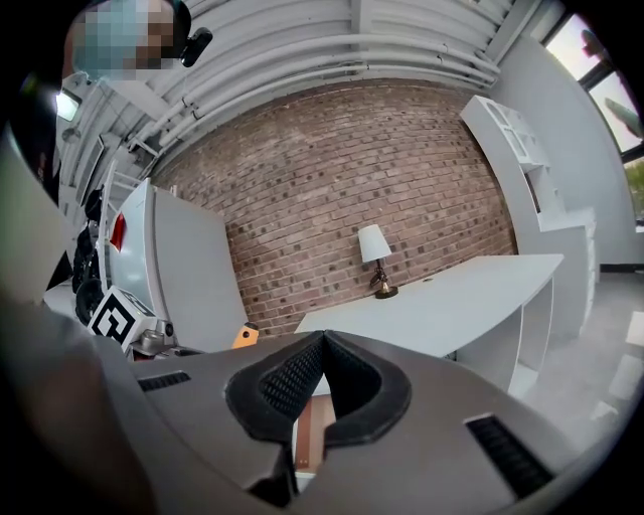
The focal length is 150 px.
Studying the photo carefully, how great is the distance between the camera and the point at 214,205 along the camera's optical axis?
999 millimetres

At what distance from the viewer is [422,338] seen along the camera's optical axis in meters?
0.34

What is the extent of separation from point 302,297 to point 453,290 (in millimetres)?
807

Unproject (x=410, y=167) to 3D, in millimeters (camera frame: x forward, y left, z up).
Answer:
(883, -600, 608)

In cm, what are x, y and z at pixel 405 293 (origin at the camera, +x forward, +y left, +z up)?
(72.6, -42.7, -20.3)

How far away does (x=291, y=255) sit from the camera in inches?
36.76

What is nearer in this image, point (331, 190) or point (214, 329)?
point (214, 329)

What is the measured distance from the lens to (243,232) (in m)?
0.97

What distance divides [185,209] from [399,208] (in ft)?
4.00

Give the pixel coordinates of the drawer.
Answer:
(308,439)

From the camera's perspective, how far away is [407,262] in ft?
2.85

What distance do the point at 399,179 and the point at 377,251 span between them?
562 mm

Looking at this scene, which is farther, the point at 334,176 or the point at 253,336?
the point at 334,176

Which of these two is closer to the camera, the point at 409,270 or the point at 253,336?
the point at 253,336

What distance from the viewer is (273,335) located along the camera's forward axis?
930 millimetres

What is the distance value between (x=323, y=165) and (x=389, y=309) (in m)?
0.95

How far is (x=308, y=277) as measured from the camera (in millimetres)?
921

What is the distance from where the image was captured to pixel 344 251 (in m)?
0.91
